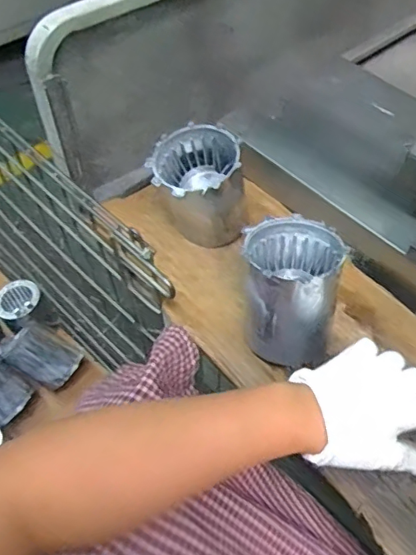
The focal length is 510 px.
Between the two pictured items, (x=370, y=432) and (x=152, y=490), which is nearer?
(x=152, y=490)

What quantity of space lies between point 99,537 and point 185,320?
23.8cm

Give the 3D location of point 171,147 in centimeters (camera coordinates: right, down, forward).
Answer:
(-3.9, -14.5, 56.6)

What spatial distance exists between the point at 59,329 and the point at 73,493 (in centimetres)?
80.5

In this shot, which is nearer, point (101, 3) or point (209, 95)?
point (101, 3)

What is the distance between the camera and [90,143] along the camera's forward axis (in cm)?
62.6

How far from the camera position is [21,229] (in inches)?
34.23

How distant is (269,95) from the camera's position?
0.694m

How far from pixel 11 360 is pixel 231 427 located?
73.0cm

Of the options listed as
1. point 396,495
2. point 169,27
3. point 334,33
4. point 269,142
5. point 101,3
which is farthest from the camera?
point 334,33

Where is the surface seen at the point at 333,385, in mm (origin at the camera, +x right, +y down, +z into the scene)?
(105, 89, 425)

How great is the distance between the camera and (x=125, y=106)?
0.626 metres

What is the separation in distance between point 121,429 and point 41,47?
1.149 ft

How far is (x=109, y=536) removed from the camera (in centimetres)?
36.0

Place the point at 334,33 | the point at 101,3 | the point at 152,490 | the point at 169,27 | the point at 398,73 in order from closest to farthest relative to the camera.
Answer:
the point at 152,490
the point at 101,3
the point at 169,27
the point at 334,33
the point at 398,73

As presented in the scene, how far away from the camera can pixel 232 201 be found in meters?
0.552

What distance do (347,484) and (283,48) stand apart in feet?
1.918

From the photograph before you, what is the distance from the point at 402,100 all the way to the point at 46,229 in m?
0.540

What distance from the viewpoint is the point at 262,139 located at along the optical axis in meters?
0.656

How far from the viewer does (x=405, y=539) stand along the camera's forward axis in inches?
16.94

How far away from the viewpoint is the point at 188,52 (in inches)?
24.99

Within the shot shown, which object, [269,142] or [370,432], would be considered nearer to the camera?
[370,432]

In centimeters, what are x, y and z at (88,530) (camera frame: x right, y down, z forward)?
(-7.4, 15.9, 35.0)
